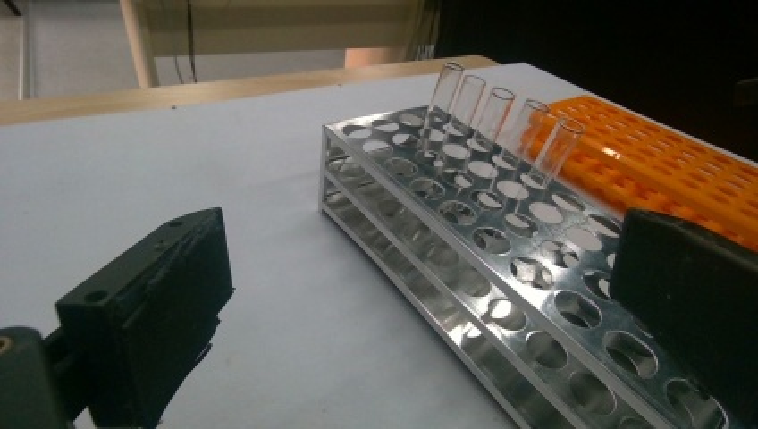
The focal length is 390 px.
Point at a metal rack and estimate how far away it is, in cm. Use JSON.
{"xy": [494, 247], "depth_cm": 17.9}
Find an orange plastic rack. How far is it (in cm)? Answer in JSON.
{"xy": [642, 167], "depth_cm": 33.3}
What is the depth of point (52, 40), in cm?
217.3
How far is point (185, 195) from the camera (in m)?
0.288
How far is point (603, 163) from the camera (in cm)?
36.2
